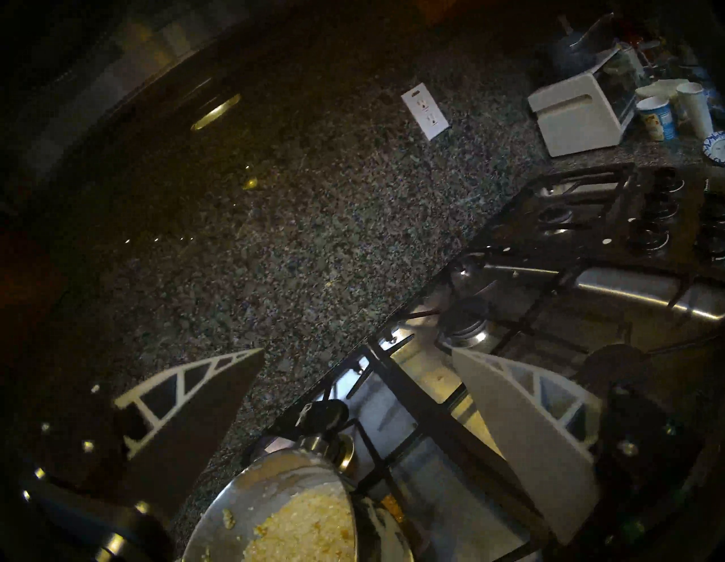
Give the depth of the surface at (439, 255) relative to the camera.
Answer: 0.628 m
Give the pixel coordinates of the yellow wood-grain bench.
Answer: yellow wood-grain bench not found
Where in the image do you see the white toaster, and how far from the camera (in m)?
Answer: (580, 114), 0.545 m
